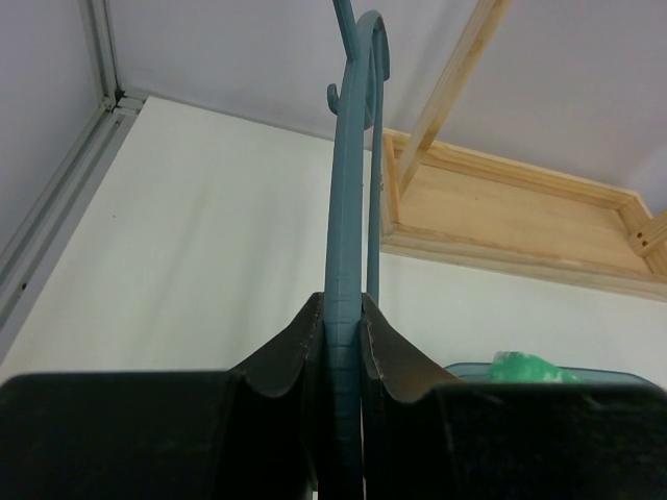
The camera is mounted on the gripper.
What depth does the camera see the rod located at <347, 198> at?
Approximately 13.0 centimeters.
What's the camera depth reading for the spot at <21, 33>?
Approximately 45.2 centimeters.
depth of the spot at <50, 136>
Approximately 54.8 centimeters.
